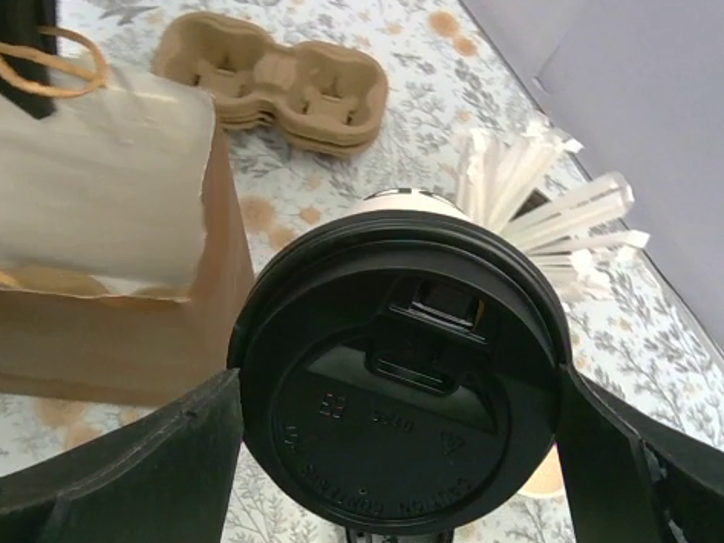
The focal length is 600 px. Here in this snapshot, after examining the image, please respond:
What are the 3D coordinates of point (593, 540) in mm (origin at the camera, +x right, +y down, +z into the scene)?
(45, 52, 110)

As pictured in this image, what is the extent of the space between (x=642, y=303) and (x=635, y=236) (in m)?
0.269

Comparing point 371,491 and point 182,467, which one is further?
point 371,491

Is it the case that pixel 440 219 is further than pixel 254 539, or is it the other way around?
pixel 254 539

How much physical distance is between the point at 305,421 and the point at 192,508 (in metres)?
0.040

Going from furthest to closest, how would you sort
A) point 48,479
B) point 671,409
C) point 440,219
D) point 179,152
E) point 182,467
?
1. point 671,409
2. point 179,152
3. point 440,219
4. point 182,467
5. point 48,479

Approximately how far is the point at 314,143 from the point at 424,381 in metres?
0.473

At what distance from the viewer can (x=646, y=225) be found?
2.229 feet

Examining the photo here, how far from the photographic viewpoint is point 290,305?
134 millimetres

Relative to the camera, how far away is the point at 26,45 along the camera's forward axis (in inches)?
11.27

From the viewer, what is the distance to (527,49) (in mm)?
737

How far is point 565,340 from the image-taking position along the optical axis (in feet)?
0.454

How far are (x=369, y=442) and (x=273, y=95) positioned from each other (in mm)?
486

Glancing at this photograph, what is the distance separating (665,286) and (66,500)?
70.5cm

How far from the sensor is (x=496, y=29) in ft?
2.483

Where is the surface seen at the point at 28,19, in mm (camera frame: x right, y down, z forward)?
(-145, -110, 278)

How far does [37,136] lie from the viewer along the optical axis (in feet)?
1.094

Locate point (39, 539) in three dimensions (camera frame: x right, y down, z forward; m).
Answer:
(-0.035, 0.029, 0.065)

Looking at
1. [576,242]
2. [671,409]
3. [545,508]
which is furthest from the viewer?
[671,409]

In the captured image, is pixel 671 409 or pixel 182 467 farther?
pixel 671 409

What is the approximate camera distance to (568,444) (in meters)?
0.129

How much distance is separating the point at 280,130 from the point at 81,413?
30.6 centimetres

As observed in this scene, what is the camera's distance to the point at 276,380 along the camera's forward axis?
141mm
